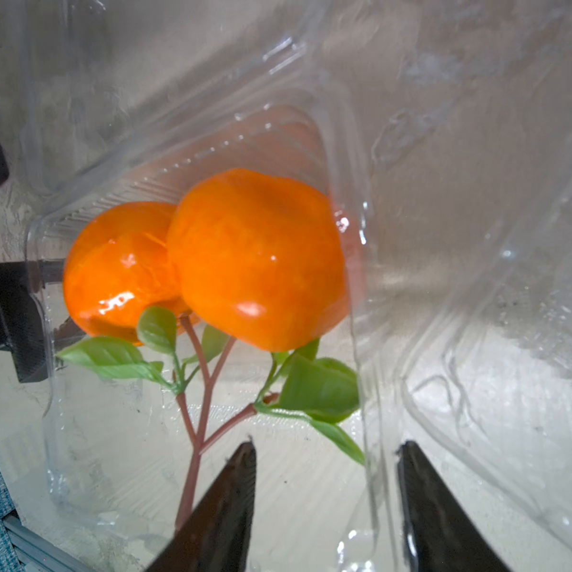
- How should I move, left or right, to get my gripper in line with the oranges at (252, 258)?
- left
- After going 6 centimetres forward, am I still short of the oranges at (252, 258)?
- no
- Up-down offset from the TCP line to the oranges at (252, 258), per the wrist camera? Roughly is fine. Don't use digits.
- five centimetres up
